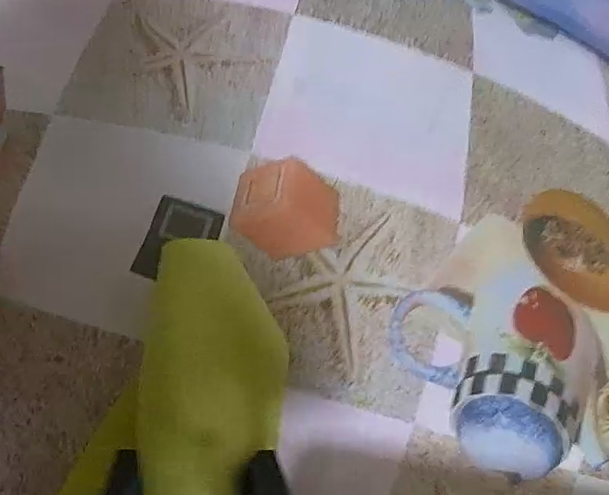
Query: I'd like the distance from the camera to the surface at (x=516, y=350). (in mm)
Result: It's about 139 millimeters away.
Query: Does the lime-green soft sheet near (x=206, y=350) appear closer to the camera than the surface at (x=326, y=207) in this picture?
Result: yep
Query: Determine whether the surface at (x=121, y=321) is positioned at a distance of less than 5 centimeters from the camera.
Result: nope
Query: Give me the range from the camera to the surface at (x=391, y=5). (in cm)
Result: 17.1 centimeters from the camera.
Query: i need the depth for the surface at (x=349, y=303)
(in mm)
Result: Maybe 136 millimeters.
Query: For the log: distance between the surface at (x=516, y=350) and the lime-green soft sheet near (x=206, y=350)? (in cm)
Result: The distance is about 9.4 centimeters.
